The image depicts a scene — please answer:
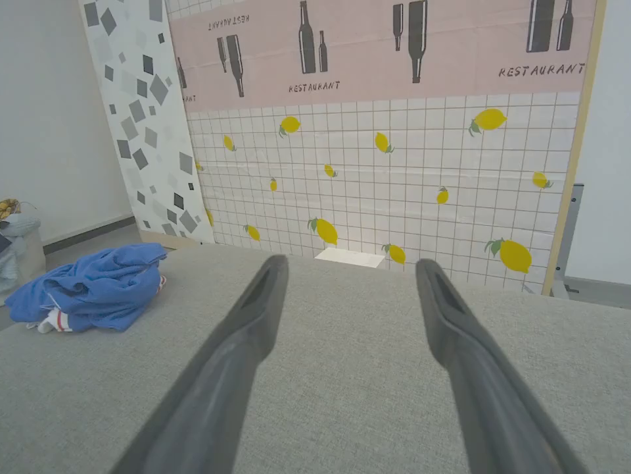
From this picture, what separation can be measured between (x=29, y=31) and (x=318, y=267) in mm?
1943

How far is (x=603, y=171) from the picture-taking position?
2.598 feet

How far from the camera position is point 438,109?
0.808 metres

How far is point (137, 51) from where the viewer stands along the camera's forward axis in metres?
1.244

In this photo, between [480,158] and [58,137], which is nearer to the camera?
[480,158]

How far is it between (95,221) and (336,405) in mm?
2087

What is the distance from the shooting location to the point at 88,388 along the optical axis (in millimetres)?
331

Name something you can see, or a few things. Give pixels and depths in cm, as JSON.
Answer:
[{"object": "garment", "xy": [91, 287], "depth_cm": 39.9}]

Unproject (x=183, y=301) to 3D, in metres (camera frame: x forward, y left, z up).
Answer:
(0.461, 0.181, -0.089)

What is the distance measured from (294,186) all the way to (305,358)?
84.8 cm

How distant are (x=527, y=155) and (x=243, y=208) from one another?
961 mm

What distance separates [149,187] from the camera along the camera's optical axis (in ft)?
4.989

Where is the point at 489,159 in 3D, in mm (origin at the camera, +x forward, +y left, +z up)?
(786, -440, 195)

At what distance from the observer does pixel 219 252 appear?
2.082 ft

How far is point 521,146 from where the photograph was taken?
741mm

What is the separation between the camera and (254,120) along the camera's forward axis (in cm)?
110.1

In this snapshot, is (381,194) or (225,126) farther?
(225,126)

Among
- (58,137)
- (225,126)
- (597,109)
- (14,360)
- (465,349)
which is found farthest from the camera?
(58,137)
